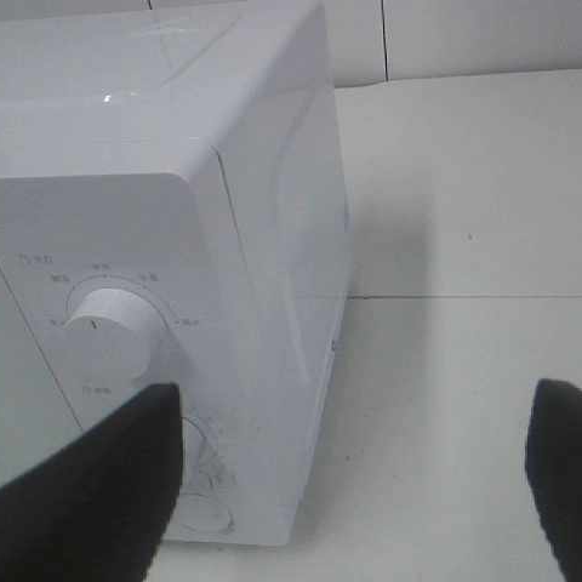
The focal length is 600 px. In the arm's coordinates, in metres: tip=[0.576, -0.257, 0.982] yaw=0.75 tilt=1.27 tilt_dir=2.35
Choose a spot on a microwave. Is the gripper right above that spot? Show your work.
Microwave: at (158, 217)
Spot straight below the gripper: below the picture
Gap right in the picture ≈ -0.075 m
Gap up in the picture ≈ 0.119 m
Picture right, in the arm's axes = (cos(yaw), sin(yaw)) = (cos(0.75), sin(0.75)) = (0.732, 0.682)
Picture up, in the arm's axes = (-sin(yaw), cos(yaw)) = (-0.682, 0.732)
Move = gap right * picture right + gap up * picture up = -0.075 * (0.732, 0.682) + 0.119 * (-0.682, 0.732) = (-0.136, 0.036) m
Goal = tip + move = (0.576, -0.257) + (-0.136, 0.036) = (0.440, -0.221) m
Length of the move = sqrt((-0.136)^2 + 0.036^2) = 0.141 m
Lined up (within 0.02 m)? 0.141 >= 0.02, so no
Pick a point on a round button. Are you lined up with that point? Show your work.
Round button: at (115, 330)
Spot straight below the gripper: below the picture
Gap right in the picture ≈ -0.098 m
Gap up in the picture ≈ 0.101 m
Picture right, in the arm's axes = (cos(yaw), sin(yaw)) = (cos(0.75), sin(0.75)) = (0.732, 0.682)
Picture up, in the arm's axes = (-sin(yaw), cos(yaw)) = (-0.682, 0.732)
Move = gap right * picture right + gap up * picture up = -0.098 * (0.732, 0.682) + 0.101 * (-0.682, 0.732) = (-0.141, 0.007) m
Goal = tip + move = (0.576, -0.257) + (-0.141, 0.007) = (0.435, -0.250) m
Length of the move = sqrt((-0.141)^2 + 0.007^2) = 0.141 m
Lined up (within 0.02 m)? 0.141 >= 0.02, so no
